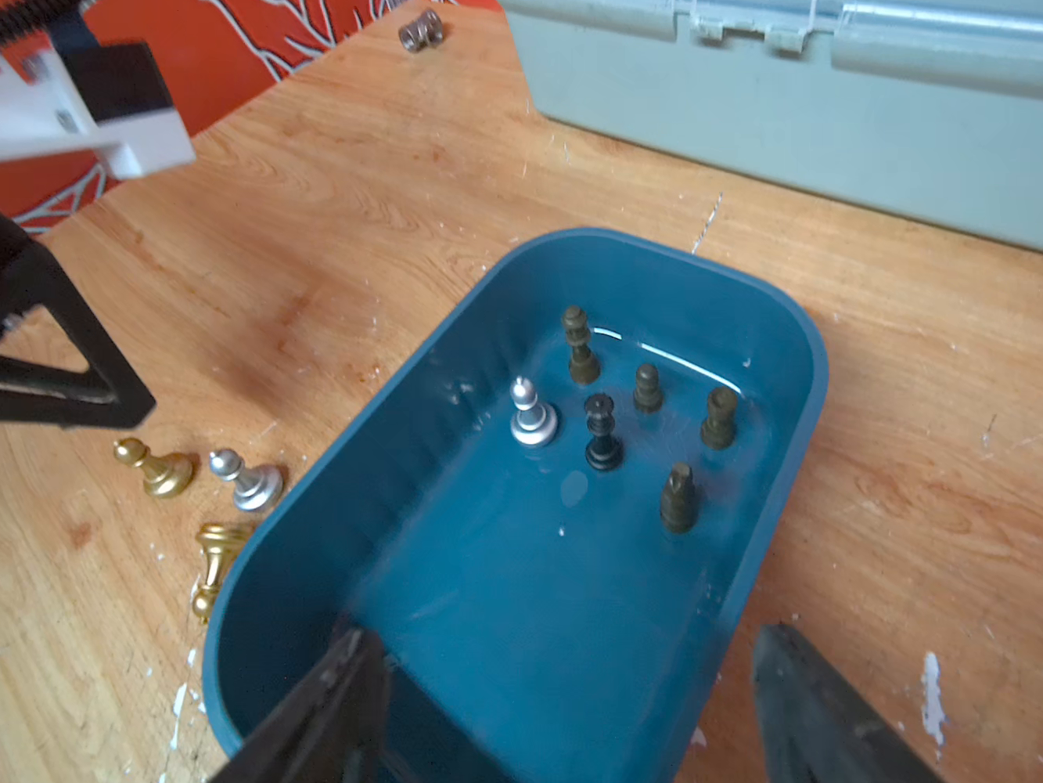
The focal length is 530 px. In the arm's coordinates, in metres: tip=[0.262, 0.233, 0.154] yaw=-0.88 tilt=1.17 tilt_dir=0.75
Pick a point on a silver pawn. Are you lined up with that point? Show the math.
Silver pawn: pixel (534, 420)
Spot straight below the gripper: (622, 749)
Error right in the image ≈ -0.037 m
Error up in the image ≈ 0.131 m
Image right, in the arm's axes = (cos(yaw), sin(yaw)) = (cos(-0.88), sin(-0.88)) = (0.637, -0.771)
Image up, in the arm's axes = (-sin(yaw), cos(yaw)) = (0.771, 0.637)
Move = error right × image right + error up × image up = -0.037 × (0.637, -0.771) + 0.131 × (0.771, 0.637) = (0.077, 0.112) m
New position = tip + move = (0.262, 0.233) + (0.077, 0.112) = (0.339, 0.345) m
Length of the move = √(0.077² + 0.112²) = 0.136 m
Lined up (within 0.02 m)? 0.136 ≥ 0.02, so no
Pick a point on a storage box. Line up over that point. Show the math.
Storage box: pixel (900, 55)
Spot straight below the gripper: (622, 749)
Error right in the image ≈ 0.161 m
Error up in the image ≈ 0.254 m
Image right, in the arm's axes = (cos(yaw), sin(yaw)) = (cos(-0.88), sin(-0.88)) = (0.637, -0.771)
Image up, in the arm's axes = (-sin(yaw), cos(yaw)) = (0.771, 0.637)
Move = error right × image right + error up × image up = 0.161 × (0.637, -0.771) + 0.254 × (0.771, 0.637) = (0.298, 0.038) m
New position = tip + move = (0.262, 0.233) + (0.298, 0.038) = (0.560, 0.271) m
Length of the move = √(0.298² + 0.038²) = 0.300 m
Already lined up (within 0.02 m)? 0.300 ≥ 0.02, so no
